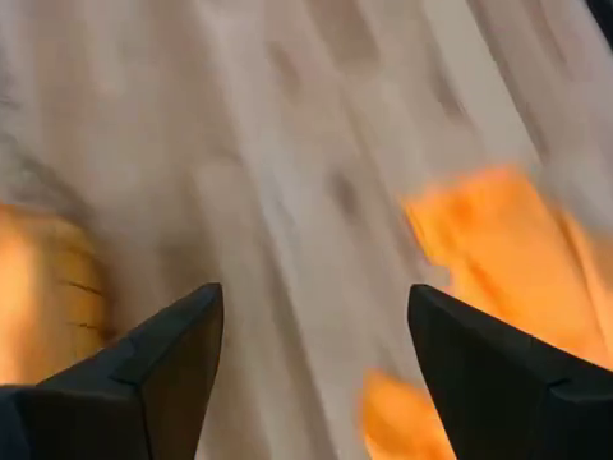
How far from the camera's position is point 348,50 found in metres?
0.353

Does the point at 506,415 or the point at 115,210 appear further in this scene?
the point at 115,210

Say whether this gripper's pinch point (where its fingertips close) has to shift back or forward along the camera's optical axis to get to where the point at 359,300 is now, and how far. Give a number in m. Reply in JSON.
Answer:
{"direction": "forward", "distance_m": 0.196}

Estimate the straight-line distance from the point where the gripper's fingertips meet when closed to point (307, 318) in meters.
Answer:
0.198

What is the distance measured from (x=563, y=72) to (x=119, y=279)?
394mm

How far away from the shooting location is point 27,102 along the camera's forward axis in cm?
33.7

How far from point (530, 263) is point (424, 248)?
0.069 m

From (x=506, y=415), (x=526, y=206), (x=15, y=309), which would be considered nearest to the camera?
(x=506, y=415)

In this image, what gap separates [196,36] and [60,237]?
0.692 ft

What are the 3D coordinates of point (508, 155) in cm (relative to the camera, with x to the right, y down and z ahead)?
(15.9, -5.9, 33.3)

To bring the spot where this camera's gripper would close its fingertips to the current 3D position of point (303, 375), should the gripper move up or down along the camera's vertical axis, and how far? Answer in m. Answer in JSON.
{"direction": "down", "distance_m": 0.083}

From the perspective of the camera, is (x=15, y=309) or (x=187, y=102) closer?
(x=15, y=309)

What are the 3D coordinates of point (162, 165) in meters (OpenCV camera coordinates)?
(-0.116, -0.052, 0.328)

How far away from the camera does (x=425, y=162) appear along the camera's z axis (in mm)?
331

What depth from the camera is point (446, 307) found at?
92 millimetres

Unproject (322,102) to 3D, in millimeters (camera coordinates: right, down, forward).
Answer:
(13, -104, 342)

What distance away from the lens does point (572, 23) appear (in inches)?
14.22

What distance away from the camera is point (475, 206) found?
306 millimetres

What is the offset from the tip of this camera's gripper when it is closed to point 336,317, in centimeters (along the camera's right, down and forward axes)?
(1.7, 4.4, 19.3)

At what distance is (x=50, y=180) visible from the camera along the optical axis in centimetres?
32.1

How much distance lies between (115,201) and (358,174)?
7.61 inches

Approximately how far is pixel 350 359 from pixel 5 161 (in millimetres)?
316

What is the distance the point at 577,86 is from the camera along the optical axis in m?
0.348

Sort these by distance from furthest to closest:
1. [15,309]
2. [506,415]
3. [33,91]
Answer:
1. [33,91]
2. [15,309]
3. [506,415]

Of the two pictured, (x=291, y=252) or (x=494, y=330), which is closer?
(x=494, y=330)

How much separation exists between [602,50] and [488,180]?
0.161 metres

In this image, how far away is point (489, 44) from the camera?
0.356 m
